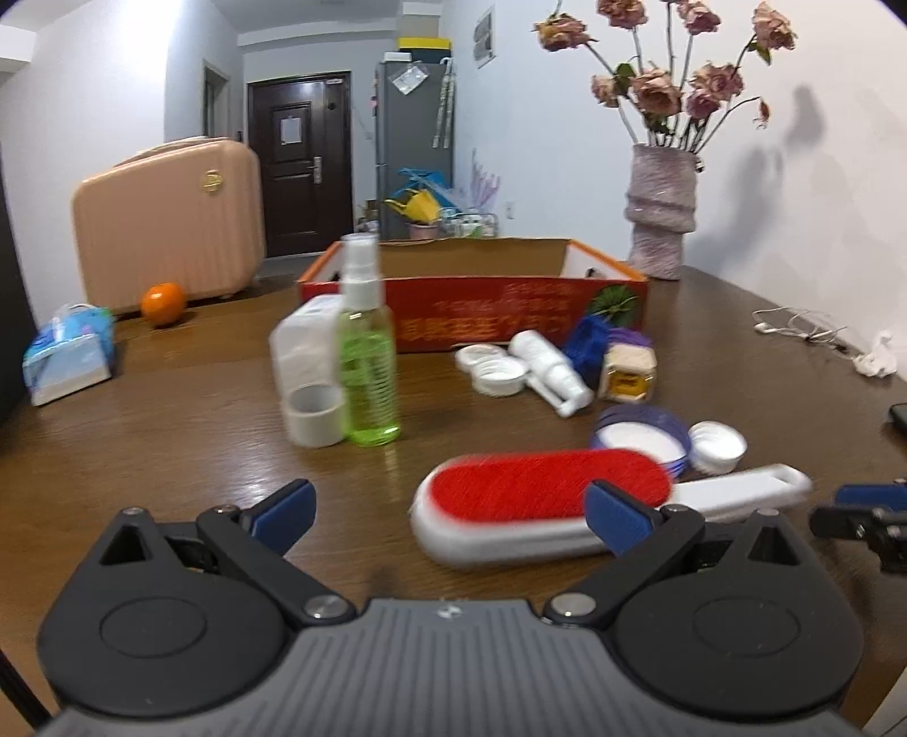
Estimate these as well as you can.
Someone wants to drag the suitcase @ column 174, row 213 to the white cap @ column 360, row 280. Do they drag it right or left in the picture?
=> Right
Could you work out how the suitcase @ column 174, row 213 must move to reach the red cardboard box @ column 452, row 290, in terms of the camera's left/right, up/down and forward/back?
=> Right: 38.6 centimeters; down: 15.4 centimeters; back: 10.5 centimeters
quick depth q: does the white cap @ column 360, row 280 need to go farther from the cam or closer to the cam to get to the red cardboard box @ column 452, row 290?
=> Farther
